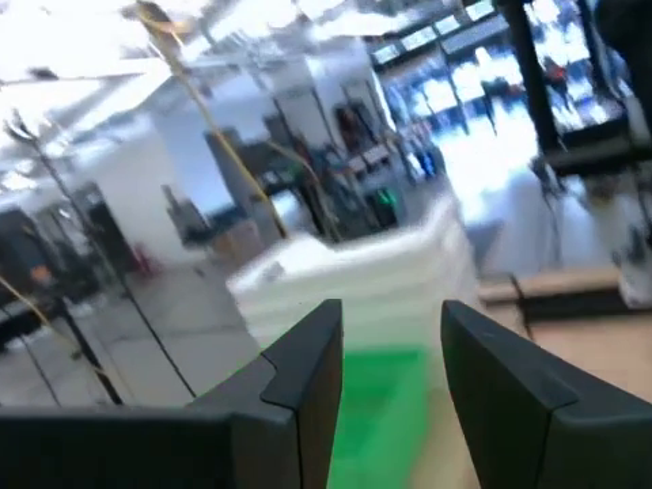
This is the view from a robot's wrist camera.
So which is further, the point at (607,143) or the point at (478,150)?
point at (478,150)
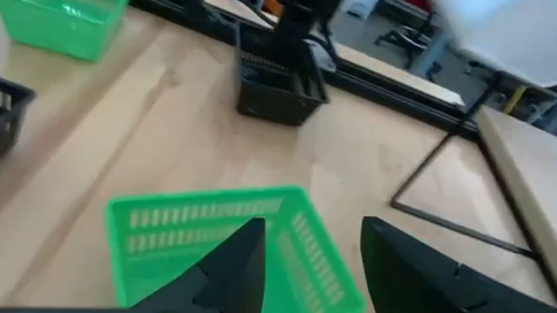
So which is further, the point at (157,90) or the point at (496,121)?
point at (157,90)
